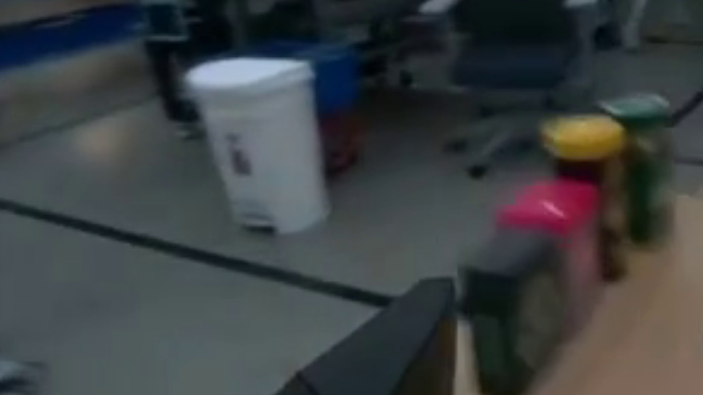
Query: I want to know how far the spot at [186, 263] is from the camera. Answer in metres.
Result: roughly 2.945 metres
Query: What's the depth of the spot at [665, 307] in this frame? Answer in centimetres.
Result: roughly 46.5 centimetres
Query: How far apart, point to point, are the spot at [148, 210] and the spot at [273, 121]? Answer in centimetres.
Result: roughly 91.2 centimetres
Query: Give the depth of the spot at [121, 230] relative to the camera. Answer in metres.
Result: roughly 3.357 metres
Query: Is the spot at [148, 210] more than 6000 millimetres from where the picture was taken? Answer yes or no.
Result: no
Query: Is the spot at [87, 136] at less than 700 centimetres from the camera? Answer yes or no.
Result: yes
